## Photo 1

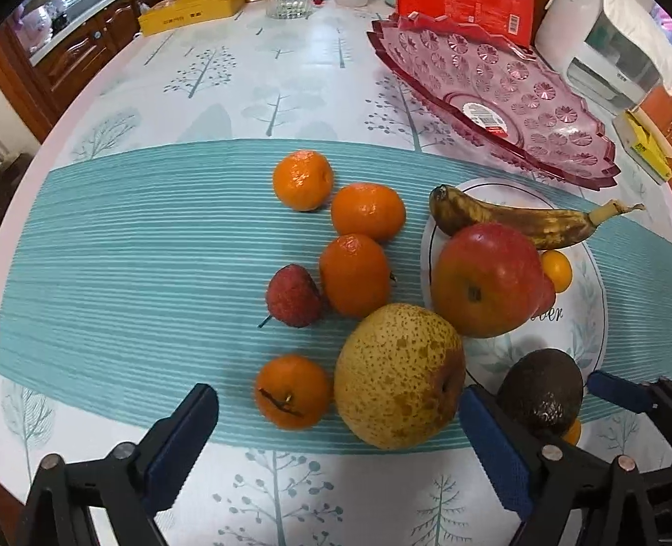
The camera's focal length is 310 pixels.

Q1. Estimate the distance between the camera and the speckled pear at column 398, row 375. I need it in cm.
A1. 11.7

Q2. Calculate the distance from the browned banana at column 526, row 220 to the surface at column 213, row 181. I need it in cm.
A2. 23.4

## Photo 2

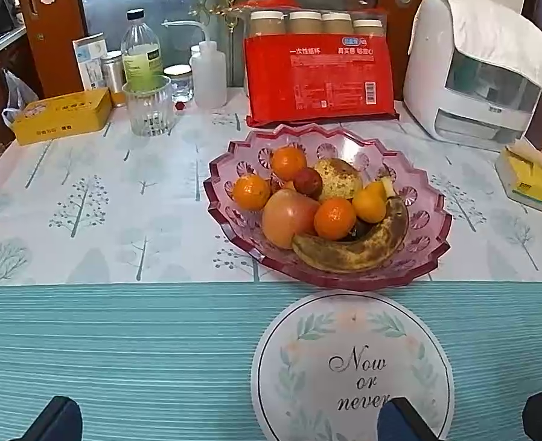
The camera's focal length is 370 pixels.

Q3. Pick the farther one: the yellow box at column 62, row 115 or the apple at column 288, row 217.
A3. yellow box

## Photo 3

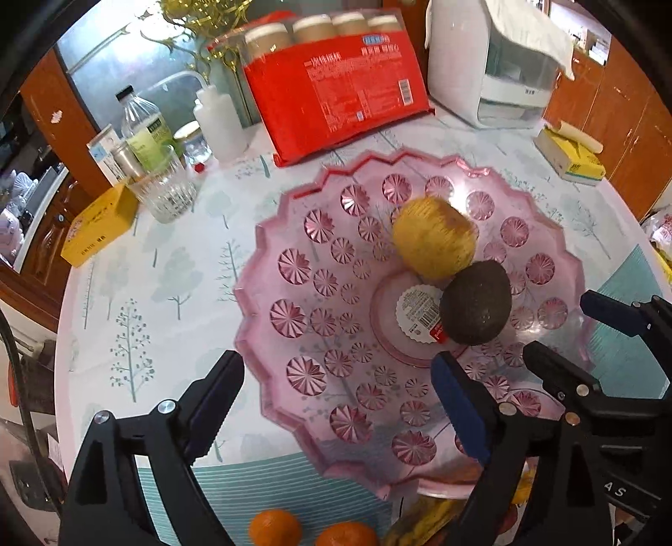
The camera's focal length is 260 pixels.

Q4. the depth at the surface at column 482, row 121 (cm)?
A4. 33.8

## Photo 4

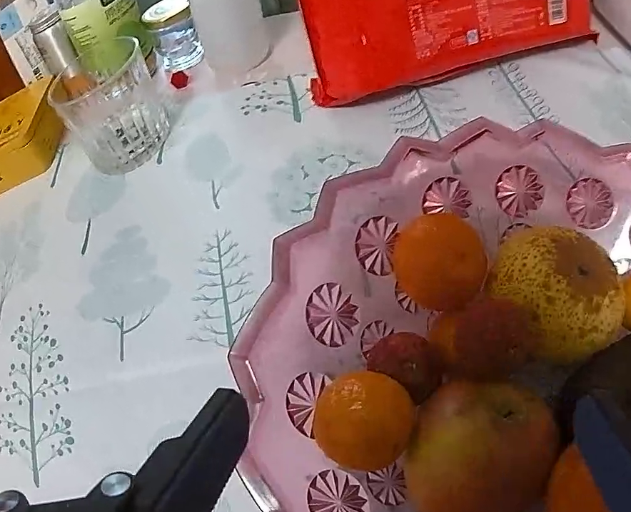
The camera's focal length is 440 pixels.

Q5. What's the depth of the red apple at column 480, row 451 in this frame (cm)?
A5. 14.0

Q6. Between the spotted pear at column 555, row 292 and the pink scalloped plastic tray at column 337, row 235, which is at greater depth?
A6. pink scalloped plastic tray

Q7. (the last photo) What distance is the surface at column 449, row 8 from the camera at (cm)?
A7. 28.0

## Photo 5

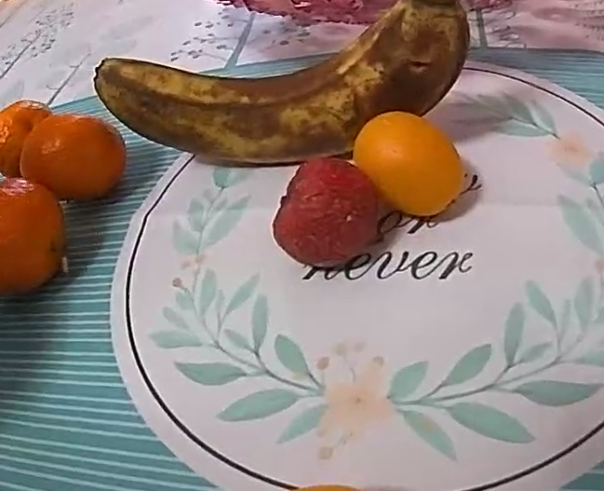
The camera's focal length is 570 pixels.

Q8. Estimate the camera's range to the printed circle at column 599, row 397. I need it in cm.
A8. 13.2

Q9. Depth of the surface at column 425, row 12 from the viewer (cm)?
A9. 16.2

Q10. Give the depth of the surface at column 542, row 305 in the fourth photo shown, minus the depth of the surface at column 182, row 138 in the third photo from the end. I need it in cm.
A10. -14.9

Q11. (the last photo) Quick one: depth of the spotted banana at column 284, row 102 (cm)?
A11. 19.9

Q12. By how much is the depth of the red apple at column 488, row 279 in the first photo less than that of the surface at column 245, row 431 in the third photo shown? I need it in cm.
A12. 4.2

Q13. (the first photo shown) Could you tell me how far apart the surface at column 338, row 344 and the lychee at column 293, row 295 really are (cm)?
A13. 4.4

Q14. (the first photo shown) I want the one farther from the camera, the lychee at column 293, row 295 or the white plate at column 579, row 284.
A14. white plate

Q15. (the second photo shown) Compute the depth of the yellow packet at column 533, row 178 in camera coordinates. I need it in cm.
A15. 53.6

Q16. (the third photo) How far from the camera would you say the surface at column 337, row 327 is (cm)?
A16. 20.1

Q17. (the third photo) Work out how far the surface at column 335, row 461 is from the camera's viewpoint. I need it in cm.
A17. 11.3

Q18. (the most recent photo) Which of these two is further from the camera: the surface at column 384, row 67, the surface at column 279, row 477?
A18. surface at column 384, row 67

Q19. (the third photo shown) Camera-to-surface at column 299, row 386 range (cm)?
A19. 15.0

